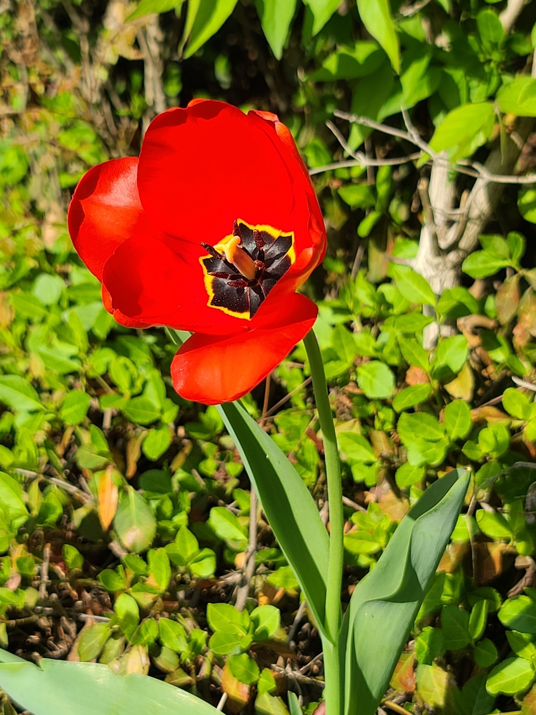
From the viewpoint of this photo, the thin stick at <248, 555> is 462 millimetres away.
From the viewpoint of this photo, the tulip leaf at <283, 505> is 370 millimetres away.
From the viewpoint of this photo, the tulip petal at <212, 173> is 333 millimetres away.
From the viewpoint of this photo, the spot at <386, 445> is 480 millimetres away.
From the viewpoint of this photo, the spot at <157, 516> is 468 millimetres away.
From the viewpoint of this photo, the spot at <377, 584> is 348 millimetres away.
